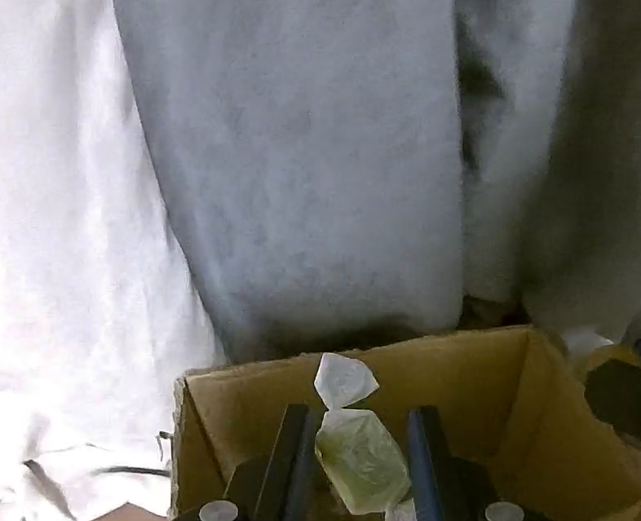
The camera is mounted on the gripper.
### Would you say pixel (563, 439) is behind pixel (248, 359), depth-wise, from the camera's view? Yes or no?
No.

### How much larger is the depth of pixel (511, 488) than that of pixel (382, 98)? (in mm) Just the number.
142

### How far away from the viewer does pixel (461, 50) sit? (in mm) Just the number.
220

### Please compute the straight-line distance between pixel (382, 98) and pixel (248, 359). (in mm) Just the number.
212

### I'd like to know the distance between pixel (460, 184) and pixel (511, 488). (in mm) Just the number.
260

